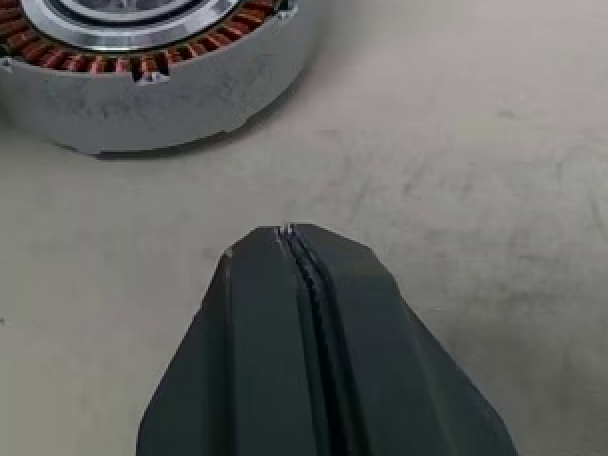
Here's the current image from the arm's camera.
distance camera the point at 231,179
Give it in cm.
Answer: approx. 18 cm
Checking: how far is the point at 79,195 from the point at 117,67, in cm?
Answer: approx. 3 cm
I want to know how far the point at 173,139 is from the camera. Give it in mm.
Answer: approx. 183 mm
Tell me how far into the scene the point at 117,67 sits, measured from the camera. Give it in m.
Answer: approx. 0.18 m
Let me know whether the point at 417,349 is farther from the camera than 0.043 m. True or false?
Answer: true
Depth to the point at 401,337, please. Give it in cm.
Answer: approx. 7 cm
